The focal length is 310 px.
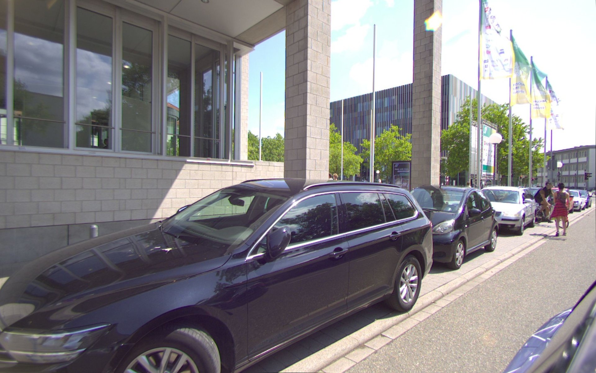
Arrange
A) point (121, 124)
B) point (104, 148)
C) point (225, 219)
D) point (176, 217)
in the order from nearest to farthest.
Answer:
point (176, 217) → point (225, 219) → point (104, 148) → point (121, 124)

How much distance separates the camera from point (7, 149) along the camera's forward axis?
4.86 meters

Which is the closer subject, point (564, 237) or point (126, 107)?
point (126, 107)

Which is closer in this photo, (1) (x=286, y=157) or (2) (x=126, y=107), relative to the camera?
(1) (x=286, y=157)

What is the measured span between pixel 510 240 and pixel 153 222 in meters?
9.17

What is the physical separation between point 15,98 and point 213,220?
4454 mm

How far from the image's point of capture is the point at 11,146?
16.1ft

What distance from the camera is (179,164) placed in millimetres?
6746

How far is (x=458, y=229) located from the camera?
5.43 m

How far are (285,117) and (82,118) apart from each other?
14.3 feet

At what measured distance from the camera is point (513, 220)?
9.27 m

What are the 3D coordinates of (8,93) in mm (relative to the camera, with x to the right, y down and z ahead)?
(-4710, -1412, 5081)

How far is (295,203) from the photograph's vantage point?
104 inches

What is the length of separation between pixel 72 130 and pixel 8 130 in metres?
0.87

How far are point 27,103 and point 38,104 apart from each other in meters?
0.18

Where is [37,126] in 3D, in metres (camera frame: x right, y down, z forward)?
(-5.32, -1.12, 6.38)

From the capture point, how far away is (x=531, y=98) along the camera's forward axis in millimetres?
16725

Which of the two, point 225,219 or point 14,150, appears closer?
point 225,219

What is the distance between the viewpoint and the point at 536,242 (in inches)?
334

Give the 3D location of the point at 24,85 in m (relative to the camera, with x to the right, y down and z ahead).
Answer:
(-5.50, -1.92, 6.29)

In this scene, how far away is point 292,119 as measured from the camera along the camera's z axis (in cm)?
602

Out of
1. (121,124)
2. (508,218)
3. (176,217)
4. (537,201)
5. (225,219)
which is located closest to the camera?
(176,217)

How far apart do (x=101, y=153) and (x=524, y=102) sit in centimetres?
1966
